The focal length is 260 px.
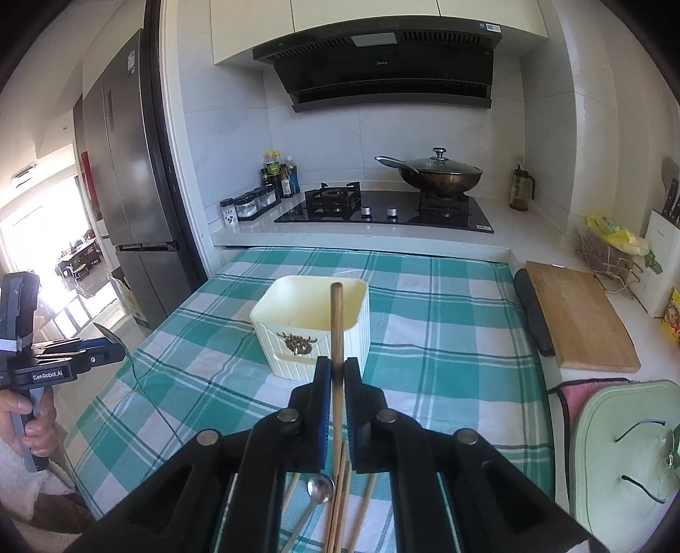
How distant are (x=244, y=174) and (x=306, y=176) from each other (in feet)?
1.146

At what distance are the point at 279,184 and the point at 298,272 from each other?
2.322 feet

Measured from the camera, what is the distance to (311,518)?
0.230 metres

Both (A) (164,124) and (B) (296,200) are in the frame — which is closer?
(A) (164,124)

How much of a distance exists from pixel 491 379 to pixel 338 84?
1157 mm

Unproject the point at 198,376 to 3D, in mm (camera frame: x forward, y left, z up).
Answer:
(435, 263, -157)

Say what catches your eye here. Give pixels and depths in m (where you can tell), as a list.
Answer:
- wooden cutting board (578, 314)
- lidded wok (438, 175): 0.721 m
- wooden chopstick (337, 323)
- green tray (625, 451)
- fridge (132, 170): 0.803 m

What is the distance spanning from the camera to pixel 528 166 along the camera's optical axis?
80.9 cm

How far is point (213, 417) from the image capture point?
0.361 metres

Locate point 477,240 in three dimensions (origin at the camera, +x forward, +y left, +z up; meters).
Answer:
(0.654, -0.405, 0.153)

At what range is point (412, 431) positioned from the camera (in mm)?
69

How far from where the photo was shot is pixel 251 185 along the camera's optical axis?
111.6cm

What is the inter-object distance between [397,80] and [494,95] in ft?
1.493

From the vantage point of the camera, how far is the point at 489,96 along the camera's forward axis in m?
0.693

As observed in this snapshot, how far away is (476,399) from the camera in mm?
337

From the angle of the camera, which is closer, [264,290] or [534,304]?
[534,304]

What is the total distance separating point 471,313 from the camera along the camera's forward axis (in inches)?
19.62

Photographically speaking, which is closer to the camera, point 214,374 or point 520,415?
point 520,415
